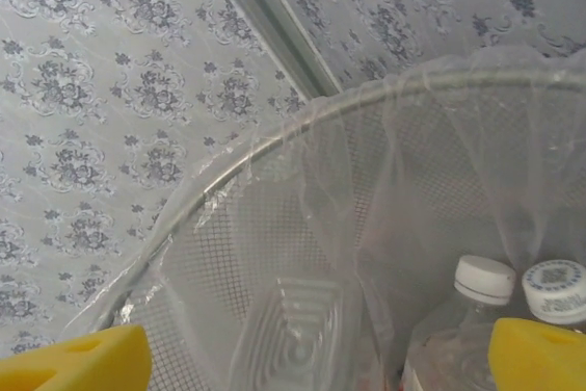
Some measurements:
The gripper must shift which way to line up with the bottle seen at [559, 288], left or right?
right
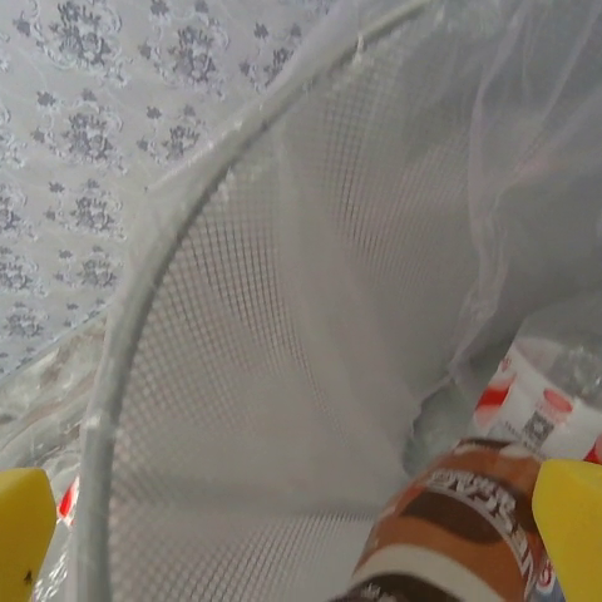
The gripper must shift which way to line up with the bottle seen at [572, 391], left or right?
right
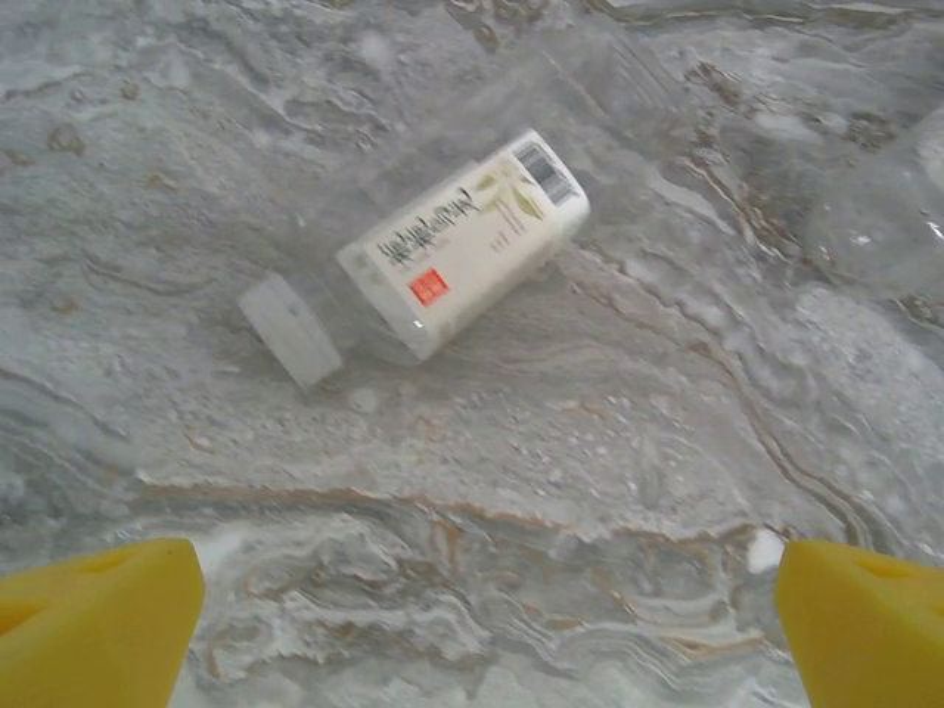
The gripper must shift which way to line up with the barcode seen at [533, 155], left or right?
right
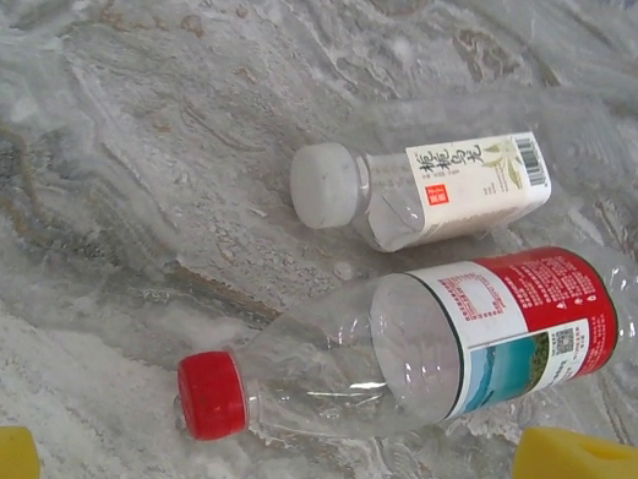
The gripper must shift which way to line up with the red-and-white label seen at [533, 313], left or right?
right
